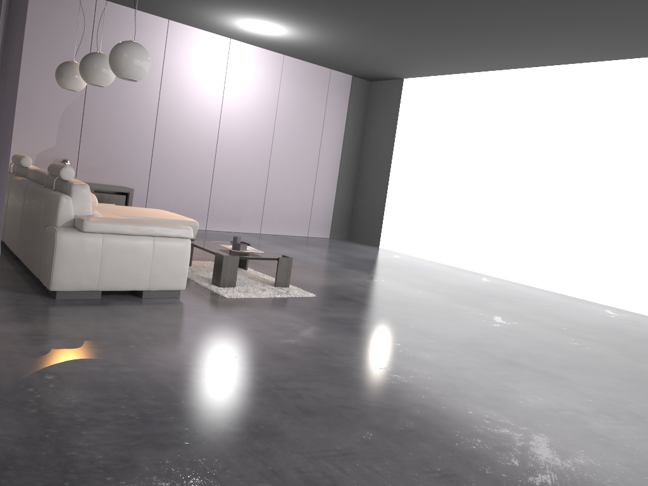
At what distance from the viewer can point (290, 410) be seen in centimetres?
240

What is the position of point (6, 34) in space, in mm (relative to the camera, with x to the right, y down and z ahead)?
(-1098, -624, 1935)

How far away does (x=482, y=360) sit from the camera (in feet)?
11.8

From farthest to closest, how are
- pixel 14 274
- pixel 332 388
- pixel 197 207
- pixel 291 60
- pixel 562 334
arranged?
pixel 291 60
pixel 197 207
pixel 562 334
pixel 14 274
pixel 332 388

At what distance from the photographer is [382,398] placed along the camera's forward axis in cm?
268

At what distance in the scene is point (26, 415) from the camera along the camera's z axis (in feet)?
6.65

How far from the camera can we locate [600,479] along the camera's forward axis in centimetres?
216

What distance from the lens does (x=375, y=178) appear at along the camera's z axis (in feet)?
33.5

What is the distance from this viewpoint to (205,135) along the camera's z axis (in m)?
8.60

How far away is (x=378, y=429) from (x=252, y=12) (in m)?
5.99

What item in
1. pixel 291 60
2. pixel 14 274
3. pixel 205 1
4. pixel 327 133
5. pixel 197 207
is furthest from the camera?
pixel 327 133

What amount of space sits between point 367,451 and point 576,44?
19.6ft

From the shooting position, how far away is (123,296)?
3943 mm

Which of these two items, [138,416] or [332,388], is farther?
[332,388]

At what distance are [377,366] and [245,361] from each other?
29.5 inches

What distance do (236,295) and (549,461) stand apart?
2.70 metres

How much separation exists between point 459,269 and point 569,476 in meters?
6.26

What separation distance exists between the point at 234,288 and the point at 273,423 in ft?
8.19

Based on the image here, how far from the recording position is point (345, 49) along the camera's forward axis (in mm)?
8293

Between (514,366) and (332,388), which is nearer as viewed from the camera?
(332,388)

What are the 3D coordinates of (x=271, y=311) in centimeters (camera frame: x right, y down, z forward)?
(-39, 70, 413)

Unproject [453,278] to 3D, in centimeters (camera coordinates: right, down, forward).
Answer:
(168, 82, 726)

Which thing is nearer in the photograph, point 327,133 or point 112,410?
point 112,410
